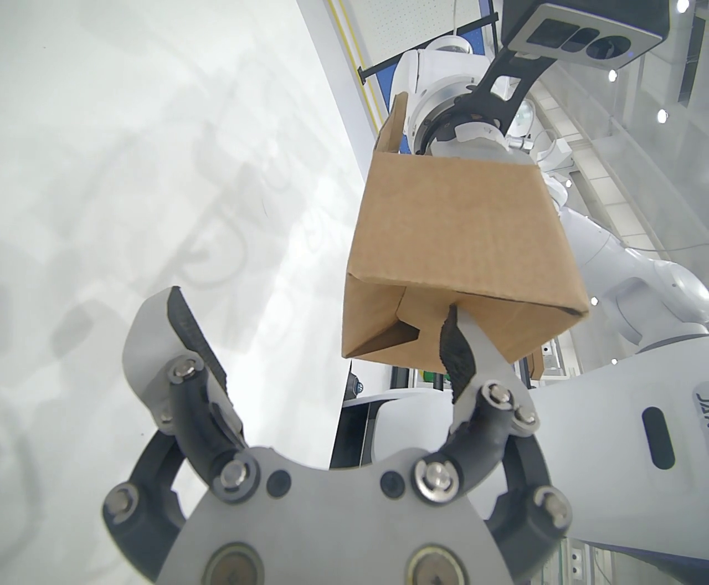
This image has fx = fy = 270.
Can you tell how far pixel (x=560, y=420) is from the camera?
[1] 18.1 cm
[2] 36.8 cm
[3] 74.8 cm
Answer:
2
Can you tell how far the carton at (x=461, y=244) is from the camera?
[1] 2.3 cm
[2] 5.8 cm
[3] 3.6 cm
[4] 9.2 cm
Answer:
4
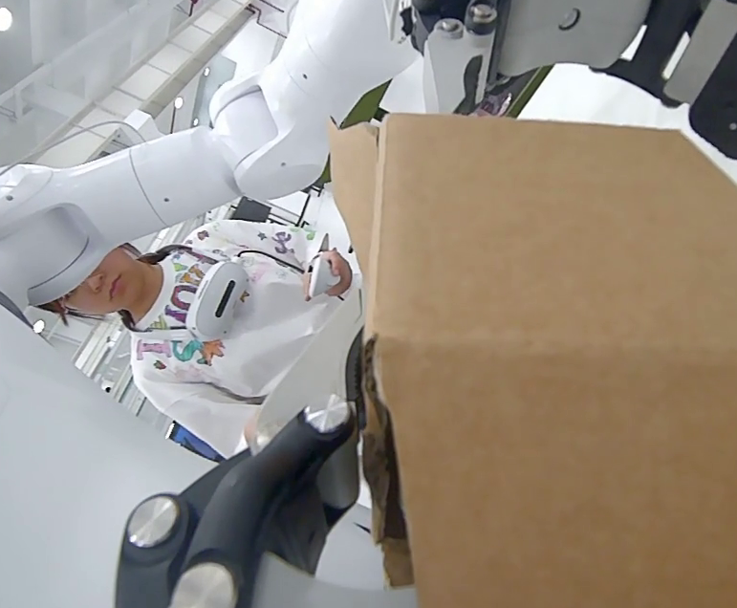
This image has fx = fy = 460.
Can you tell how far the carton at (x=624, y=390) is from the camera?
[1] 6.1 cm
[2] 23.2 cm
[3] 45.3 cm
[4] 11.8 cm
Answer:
1
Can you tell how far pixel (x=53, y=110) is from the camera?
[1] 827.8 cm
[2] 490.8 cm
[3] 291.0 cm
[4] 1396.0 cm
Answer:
2
